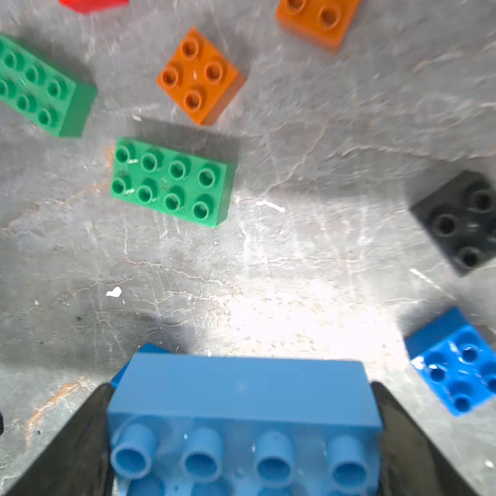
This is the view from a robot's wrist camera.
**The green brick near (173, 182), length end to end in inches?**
2.6 in

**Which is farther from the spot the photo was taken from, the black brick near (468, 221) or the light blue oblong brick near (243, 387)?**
the black brick

